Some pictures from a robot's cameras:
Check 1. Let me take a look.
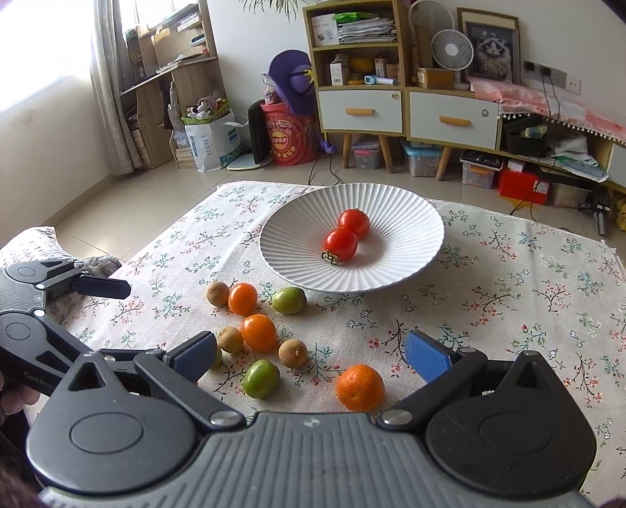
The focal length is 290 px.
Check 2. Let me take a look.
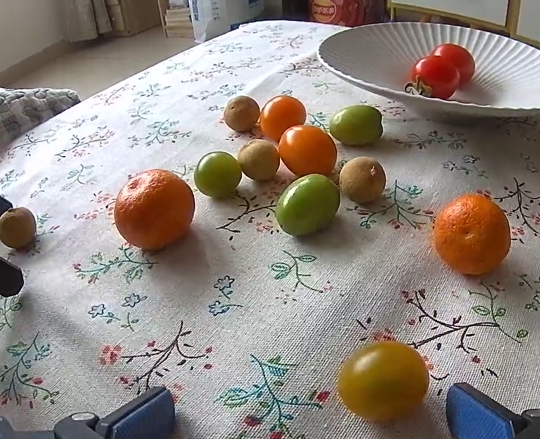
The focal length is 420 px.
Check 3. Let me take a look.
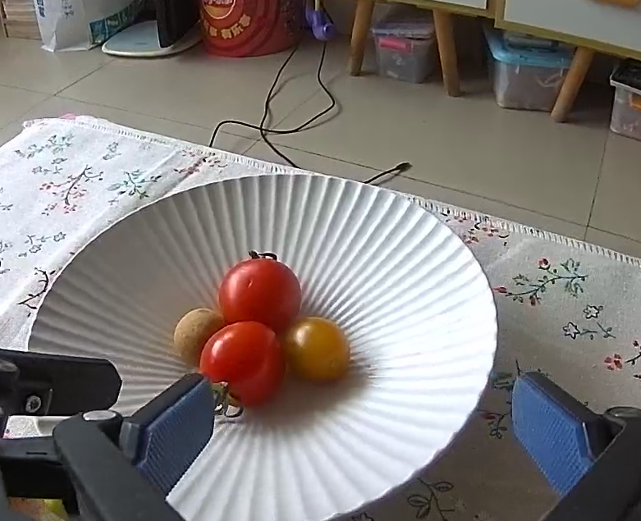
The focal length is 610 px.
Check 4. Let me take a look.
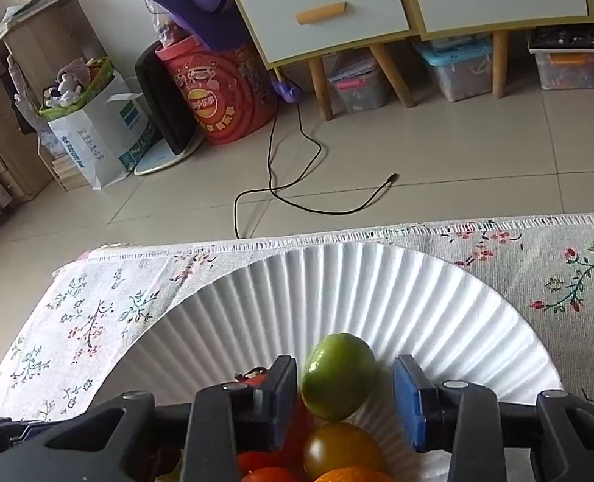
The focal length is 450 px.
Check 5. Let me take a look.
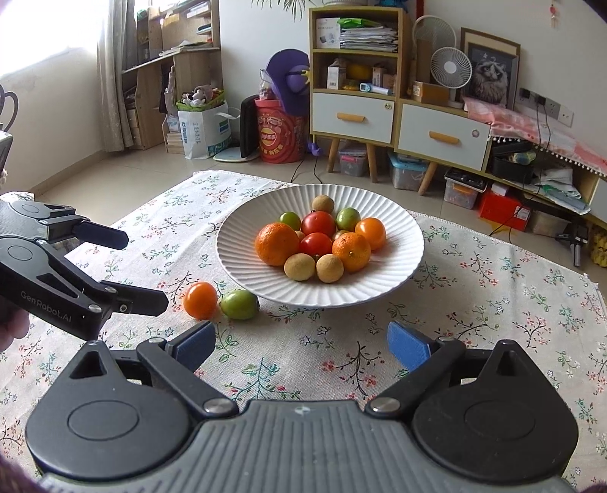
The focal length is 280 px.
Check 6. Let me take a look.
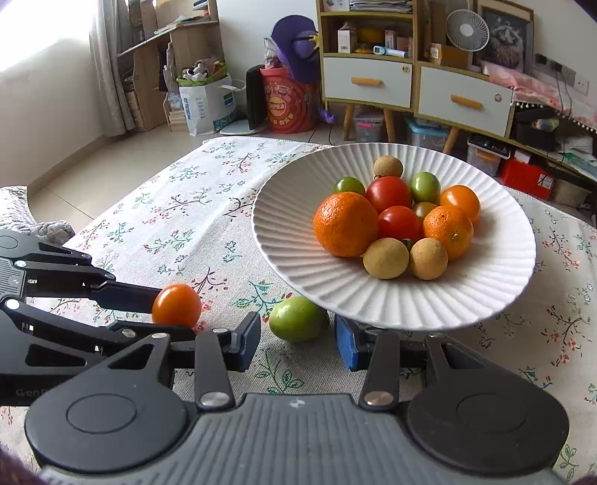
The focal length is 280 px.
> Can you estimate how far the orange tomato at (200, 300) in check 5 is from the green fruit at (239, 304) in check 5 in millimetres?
39
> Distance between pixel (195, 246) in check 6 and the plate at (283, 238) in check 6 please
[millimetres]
93
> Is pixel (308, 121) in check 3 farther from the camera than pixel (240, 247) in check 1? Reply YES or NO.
YES
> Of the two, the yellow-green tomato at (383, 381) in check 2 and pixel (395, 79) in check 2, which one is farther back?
pixel (395, 79) in check 2
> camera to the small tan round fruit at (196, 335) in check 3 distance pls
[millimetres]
270
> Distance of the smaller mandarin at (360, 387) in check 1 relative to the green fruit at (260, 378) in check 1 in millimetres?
78
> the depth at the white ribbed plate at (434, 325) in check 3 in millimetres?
262
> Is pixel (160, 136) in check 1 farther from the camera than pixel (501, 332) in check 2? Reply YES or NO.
YES
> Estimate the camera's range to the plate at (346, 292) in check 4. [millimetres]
194
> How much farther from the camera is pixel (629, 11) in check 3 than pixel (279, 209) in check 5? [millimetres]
532
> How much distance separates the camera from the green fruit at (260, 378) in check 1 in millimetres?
215
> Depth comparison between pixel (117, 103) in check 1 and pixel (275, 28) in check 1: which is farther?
pixel (117, 103) in check 1
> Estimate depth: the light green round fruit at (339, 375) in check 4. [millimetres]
155
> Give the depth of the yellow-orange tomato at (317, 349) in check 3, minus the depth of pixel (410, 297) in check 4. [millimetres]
86
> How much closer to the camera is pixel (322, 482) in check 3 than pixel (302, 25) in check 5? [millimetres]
812
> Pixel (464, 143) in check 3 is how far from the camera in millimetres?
1051
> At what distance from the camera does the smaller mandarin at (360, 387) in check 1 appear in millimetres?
192
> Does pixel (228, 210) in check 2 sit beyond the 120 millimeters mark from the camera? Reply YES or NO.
YES
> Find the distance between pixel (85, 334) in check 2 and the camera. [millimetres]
176
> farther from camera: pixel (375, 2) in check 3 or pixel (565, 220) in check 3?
pixel (375, 2) in check 3
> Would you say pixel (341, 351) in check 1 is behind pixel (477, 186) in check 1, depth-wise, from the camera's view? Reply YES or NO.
NO
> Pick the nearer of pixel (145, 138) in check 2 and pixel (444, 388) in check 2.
pixel (444, 388) in check 2
